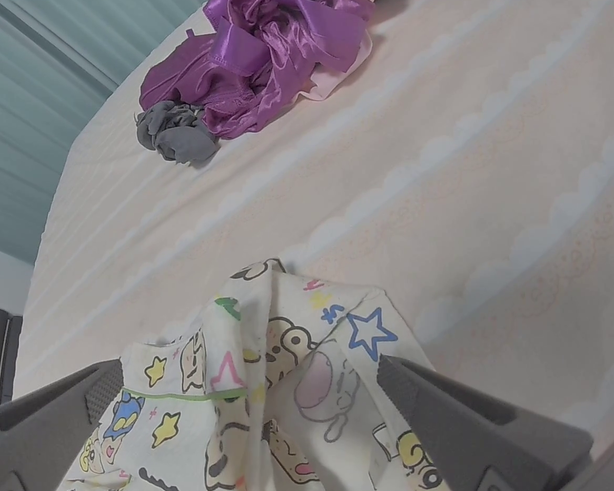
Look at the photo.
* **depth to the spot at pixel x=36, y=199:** 121.5 cm
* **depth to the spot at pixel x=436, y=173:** 15.7 cm
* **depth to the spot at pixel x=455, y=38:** 18.6 cm
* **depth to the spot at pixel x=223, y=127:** 25.9 cm
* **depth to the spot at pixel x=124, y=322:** 22.4 cm
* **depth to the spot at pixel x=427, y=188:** 15.6 cm
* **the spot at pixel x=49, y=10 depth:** 60.4 cm
